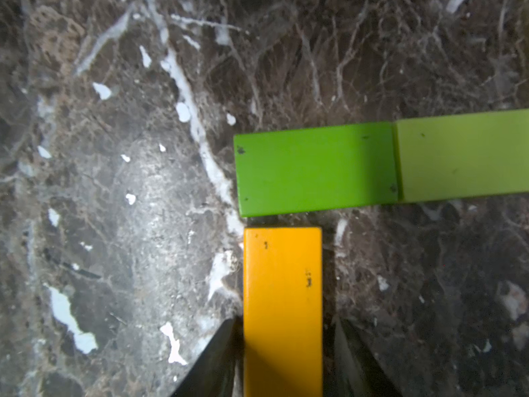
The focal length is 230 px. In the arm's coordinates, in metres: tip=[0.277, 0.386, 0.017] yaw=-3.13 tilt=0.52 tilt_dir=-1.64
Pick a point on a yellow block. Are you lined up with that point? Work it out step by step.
Yellow block: at (283, 284)
Going straight down, the gripper lands at: (283, 330)
Offset right in the picture ≈ -0.001 m
Offset up in the picture ≈ 0.022 m
Picture right, in the arm's axes = (cos(yaw), sin(yaw)) = (cos(-3.13), sin(-3.13)) = (-1.000, -0.012)
Picture up, in the arm's axes = (-sin(yaw), cos(yaw)) = (0.012, -1.000)
Move = offset right * picture right + offset up * picture up = -0.001 * (-1.000, -0.012) + 0.022 * (0.012, -1.000) = (0.001, -0.022) m
Target = tip + move = (0.277, 0.386) + (0.001, -0.022) = (0.278, 0.364) m
Distance to move = sqrt(0.001^2 + (-0.022)^2) = 0.022 m
Lined up (within 0.02 m)? 0.022 >= 0.02, so no
